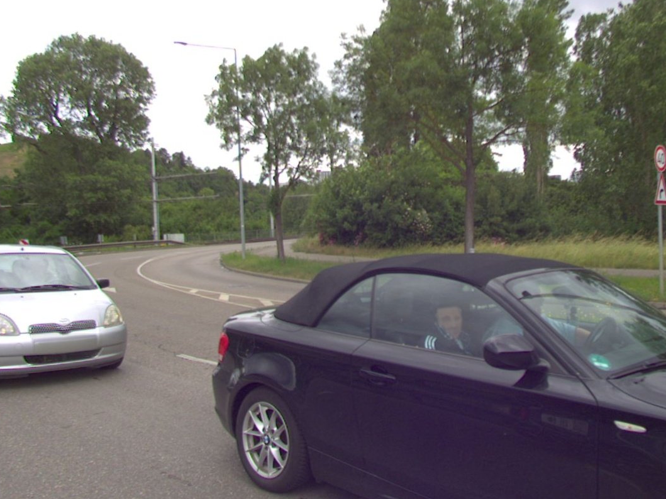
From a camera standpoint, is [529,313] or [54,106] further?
[54,106]

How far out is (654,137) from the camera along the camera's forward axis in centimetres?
3715

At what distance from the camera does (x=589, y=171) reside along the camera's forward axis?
42.3m

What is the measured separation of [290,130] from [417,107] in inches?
251

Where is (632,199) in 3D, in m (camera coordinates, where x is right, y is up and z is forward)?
(19.68, 3.19, 40.12)

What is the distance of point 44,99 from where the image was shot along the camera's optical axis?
2751 inches

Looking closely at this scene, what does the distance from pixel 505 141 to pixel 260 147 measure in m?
9.90

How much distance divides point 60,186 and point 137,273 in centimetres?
4824

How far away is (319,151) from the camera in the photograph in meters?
25.0

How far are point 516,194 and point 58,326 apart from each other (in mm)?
29448

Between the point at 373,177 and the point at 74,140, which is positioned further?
the point at 74,140

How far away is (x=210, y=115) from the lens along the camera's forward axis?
88.6 ft

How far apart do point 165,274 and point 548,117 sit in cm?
1857

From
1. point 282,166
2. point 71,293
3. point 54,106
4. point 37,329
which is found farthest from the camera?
point 54,106

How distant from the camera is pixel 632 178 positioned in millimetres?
38832

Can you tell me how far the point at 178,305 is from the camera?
1586 centimetres

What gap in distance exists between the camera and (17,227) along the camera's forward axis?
257 ft

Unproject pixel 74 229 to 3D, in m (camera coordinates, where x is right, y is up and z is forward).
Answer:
(-30.19, 2.29, 75.04)

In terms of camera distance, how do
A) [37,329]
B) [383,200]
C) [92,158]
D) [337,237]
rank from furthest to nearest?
[92,158], [337,237], [383,200], [37,329]

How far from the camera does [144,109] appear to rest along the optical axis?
7889cm

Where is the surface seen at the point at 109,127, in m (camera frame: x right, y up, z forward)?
(-26.80, 14.34, 76.71)

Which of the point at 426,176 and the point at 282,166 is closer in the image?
the point at 282,166

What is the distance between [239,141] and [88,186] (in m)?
49.6
